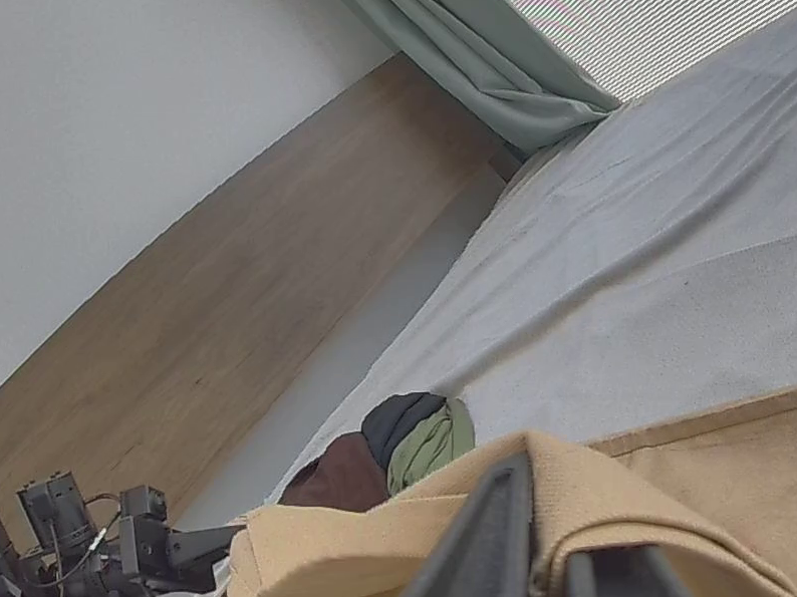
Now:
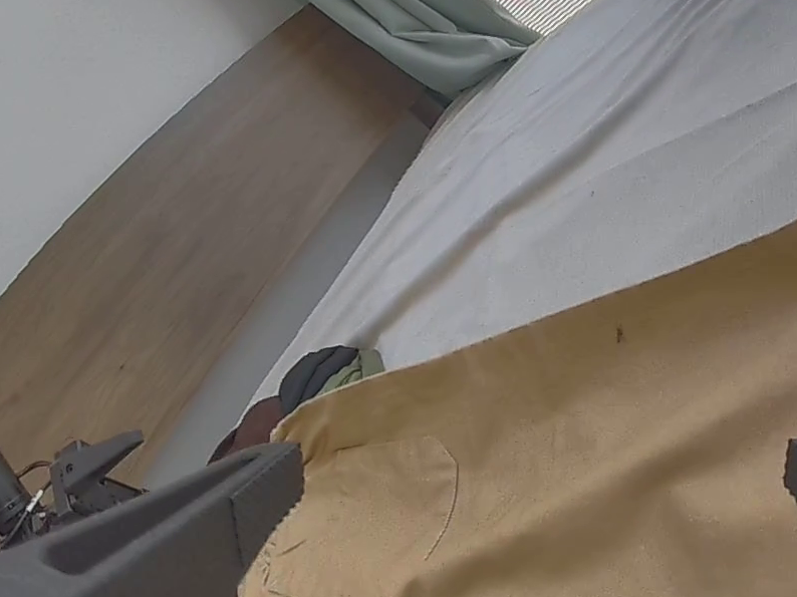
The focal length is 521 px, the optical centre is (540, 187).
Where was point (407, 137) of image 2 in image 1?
[484, 188]
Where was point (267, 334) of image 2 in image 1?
[342, 364]
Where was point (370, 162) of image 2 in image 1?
[449, 208]
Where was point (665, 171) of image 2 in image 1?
[756, 272]
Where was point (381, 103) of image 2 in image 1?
[463, 153]
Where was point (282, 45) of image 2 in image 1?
[373, 89]
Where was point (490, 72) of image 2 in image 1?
[570, 134]
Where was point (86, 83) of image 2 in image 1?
[186, 109]
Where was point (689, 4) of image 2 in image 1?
[776, 101]
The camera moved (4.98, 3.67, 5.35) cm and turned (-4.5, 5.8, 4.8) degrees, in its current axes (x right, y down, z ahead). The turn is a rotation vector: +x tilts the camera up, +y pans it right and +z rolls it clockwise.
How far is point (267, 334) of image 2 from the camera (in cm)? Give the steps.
In image 1: (342, 364)
Lens distortion: too large to triangulate
Depth ≈ 94.7 cm
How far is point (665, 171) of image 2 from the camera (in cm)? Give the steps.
In image 1: (756, 272)
Lens distortion: too large to triangulate
Depth ≈ 38.6 cm
